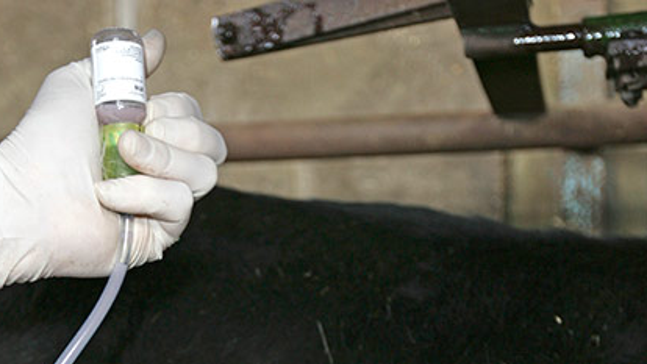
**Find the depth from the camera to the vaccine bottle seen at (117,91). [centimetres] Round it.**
99 centimetres.

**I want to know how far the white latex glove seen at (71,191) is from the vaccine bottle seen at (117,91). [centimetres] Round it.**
9 centimetres.

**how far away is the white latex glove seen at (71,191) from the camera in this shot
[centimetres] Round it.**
105 centimetres.

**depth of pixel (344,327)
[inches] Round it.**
47 inches.

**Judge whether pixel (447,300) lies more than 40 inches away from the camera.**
Yes.

